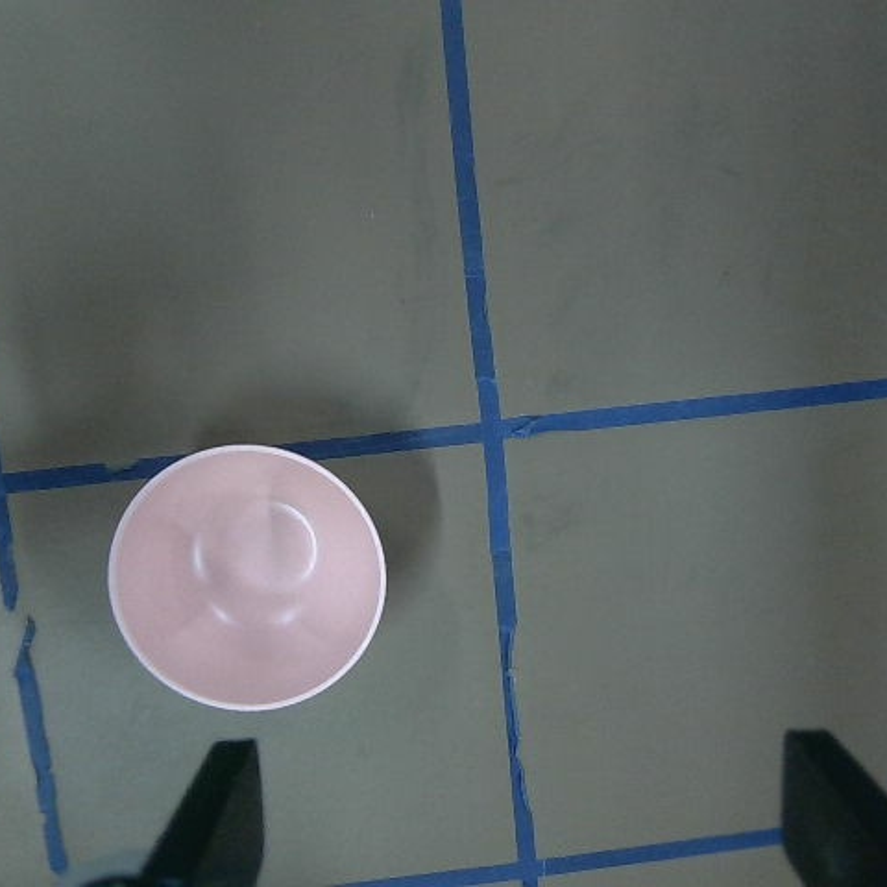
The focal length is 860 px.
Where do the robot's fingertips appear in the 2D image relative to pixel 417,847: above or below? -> In the 2D image, the robot's fingertips are above pixel 417,847.
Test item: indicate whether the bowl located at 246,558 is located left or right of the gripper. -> Relative to my fingers, the bowl located at 246,558 is on my left.
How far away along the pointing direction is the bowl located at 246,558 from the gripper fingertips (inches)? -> The approach depth from the fingertips to the bowl located at 246,558 is about 10.2 inches.
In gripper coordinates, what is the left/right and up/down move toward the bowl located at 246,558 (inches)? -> In the gripper's own frame, pointing the fingers straight at the bowl located at 246,558 calls for a shift of 4.6 inches to the left and 1.0 inches down.
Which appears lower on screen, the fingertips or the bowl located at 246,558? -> The fingertips are lower in the picture.
